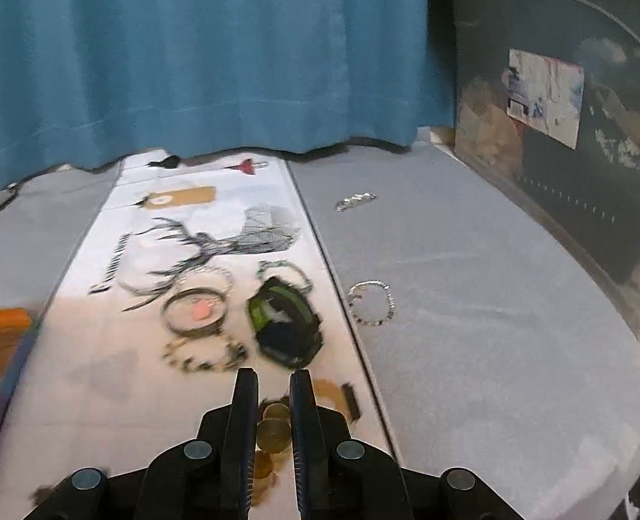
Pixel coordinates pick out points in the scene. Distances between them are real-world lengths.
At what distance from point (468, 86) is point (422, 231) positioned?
1.202 ft

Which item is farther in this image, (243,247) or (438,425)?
(243,247)

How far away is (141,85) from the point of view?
566 mm

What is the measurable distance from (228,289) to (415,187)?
0.356 metres

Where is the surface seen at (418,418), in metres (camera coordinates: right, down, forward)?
(0.076, 0.115, 0.243)

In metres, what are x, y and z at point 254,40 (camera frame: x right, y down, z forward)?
(-0.095, -0.360, 0.509)

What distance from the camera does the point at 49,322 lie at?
29.7cm

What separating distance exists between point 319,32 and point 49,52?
50.2 centimetres

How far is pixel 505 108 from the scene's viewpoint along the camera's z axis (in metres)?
0.501

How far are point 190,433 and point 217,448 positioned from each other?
0.618 feet

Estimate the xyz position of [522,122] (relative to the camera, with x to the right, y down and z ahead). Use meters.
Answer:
(0.316, -0.211, 0.468)

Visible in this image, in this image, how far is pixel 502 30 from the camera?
43.7 cm

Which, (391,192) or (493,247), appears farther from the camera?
(391,192)

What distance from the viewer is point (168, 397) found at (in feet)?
0.810

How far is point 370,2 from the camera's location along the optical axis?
0.516 metres

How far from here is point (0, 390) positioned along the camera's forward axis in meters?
0.207

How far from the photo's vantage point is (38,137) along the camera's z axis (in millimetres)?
557

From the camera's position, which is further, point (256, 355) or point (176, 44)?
point (176, 44)

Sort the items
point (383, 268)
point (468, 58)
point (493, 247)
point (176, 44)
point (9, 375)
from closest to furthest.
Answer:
1. point (9, 375)
2. point (383, 268)
3. point (493, 247)
4. point (176, 44)
5. point (468, 58)

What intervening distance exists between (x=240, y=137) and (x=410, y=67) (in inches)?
13.04

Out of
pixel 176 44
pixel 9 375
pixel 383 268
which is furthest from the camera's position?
pixel 176 44

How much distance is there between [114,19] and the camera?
1.550ft

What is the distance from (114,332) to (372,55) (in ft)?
1.946
